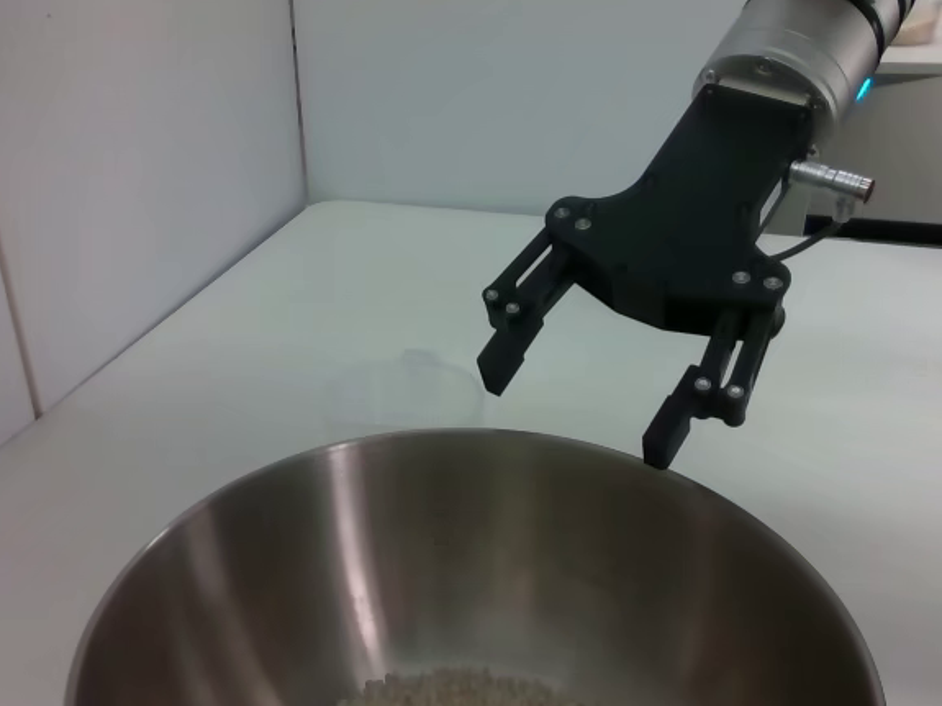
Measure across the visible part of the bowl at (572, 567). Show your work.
True size ~ 22.5 cm
Edge pixels: (110, 591), (829, 591)
Size in the image = 829 - 110 = 719 px
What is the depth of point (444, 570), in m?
0.40
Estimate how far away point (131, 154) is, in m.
0.64
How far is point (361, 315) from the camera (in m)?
0.69
